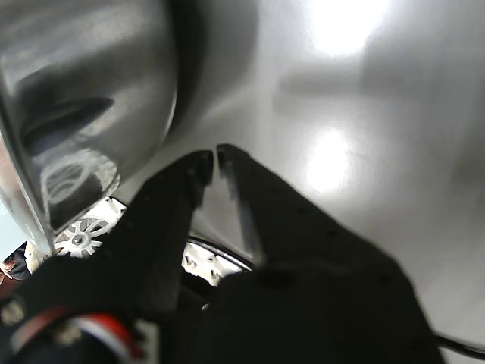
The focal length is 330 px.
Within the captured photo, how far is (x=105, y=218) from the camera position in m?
0.290

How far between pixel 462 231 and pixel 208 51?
14.6 cm

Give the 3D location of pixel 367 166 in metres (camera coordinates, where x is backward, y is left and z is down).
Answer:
(-0.133, -0.057, -0.007)

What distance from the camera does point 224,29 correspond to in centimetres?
13.3

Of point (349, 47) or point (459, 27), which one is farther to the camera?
point (349, 47)

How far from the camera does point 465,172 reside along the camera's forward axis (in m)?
0.103

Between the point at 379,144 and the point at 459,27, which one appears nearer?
the point at 459,27

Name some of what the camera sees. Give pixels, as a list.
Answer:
- pan wall (84, 114)

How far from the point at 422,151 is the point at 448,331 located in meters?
0.130

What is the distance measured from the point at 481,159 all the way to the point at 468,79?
0.108 feet

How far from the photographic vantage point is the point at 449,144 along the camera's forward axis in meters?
0.102

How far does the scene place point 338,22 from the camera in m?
0.103

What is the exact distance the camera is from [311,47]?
0.116m

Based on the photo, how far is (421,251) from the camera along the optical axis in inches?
5.39

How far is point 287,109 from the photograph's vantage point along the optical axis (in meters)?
0.141

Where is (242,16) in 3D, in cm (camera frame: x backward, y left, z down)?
(-12.4, -0.3, -7.1)

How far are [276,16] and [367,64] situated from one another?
40mm

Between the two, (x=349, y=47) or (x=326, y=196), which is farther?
(x=326, y=196)
